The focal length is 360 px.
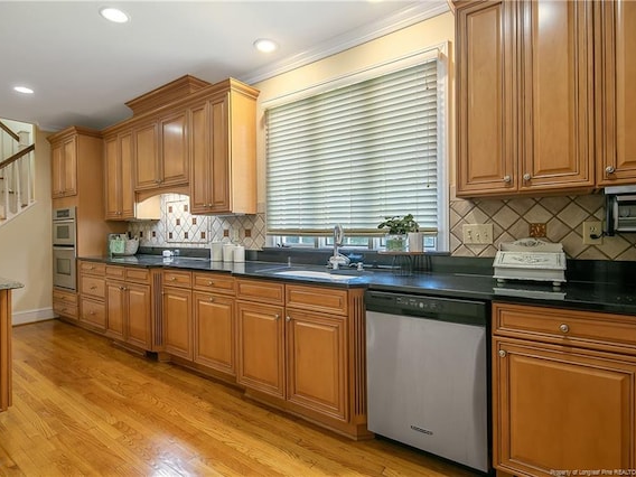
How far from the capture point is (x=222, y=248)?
11.5ft

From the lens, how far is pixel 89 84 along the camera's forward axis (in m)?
3.63

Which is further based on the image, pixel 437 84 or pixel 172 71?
pixel 172 71

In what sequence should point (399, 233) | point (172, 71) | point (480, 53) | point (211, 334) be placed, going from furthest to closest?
point (172, 71) > point (211, 334) > point (399, 233) > point (480, 53)

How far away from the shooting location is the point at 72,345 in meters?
3.84

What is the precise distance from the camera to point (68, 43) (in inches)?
111

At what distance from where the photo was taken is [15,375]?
2998 mm

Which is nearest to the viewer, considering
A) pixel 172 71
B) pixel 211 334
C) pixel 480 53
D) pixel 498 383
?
pixel 498 383

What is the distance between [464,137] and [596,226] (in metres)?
0.81

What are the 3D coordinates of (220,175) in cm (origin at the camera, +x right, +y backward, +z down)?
(-88, -327, -57)

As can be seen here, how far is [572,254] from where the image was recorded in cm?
197

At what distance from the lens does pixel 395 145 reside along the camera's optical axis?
2.60m

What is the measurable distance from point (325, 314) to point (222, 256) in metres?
1.68

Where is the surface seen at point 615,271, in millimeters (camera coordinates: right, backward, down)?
(1492, -1854, 165)

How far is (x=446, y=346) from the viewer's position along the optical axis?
1.73 metres

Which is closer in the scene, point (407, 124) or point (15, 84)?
point (407, 124)

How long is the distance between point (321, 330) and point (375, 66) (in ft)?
6.31

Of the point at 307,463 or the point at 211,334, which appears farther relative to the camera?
the point at 211,334

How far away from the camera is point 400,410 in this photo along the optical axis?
188 cm

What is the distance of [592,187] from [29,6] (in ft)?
11.4

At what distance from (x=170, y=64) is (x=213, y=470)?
10.3 feet

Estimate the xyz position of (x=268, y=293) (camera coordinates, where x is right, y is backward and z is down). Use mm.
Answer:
(-330, -2403, 366)

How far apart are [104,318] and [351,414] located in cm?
312
